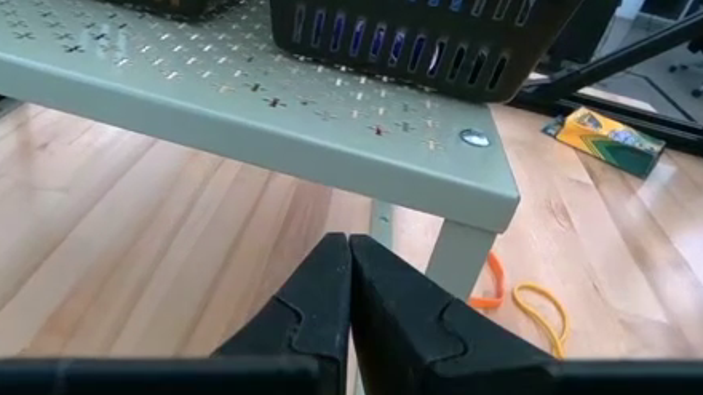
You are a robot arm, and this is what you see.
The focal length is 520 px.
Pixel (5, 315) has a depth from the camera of 24 centimetres.
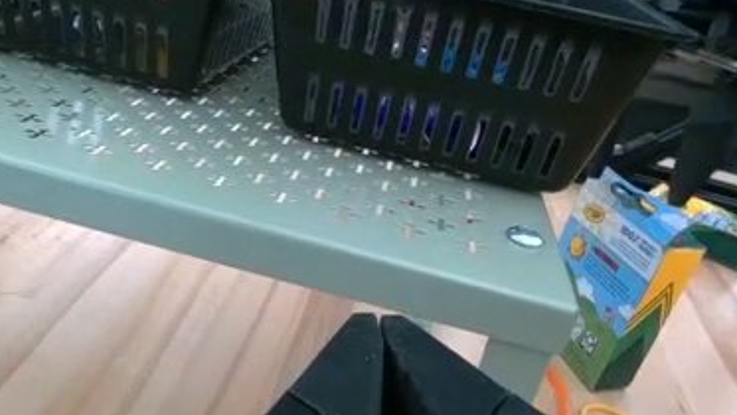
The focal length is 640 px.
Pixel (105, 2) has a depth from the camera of 18 centimetres.
